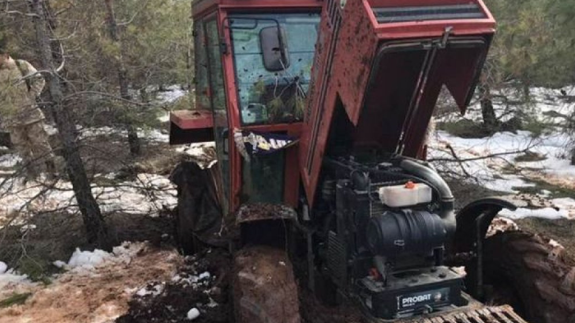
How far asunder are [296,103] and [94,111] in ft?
9.98

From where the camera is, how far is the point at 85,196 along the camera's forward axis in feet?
20.6

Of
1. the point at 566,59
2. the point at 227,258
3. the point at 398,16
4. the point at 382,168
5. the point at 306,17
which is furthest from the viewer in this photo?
the point at 566,59

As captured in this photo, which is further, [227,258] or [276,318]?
[227,258]

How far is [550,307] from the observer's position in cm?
360

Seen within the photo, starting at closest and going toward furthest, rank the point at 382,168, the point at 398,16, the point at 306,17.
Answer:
the point at 398,16
the point at 382,168
the point at 306,17

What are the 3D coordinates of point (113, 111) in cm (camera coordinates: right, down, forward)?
(-203, -59, 677)

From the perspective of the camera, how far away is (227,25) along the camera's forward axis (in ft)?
14.6

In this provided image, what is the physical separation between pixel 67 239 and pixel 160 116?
1909mm

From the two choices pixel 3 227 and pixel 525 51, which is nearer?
pixel 3 227

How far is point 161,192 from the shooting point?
301 inches

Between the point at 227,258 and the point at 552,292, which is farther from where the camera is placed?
the point at 227,258

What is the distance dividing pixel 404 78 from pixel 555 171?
705 centimetres

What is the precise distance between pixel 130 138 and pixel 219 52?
3538mm

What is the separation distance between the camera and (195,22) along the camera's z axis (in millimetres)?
5417

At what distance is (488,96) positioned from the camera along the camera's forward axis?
10.1m

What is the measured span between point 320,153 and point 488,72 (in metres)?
7.01

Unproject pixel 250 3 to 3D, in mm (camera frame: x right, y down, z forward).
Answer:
(-284, -1229, 4462)

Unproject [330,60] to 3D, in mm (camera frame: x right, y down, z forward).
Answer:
(269, -633, 3568)

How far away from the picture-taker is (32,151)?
7423mm

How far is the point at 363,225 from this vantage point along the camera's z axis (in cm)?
354

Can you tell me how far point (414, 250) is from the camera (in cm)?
337

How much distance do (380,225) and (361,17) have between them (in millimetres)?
1194
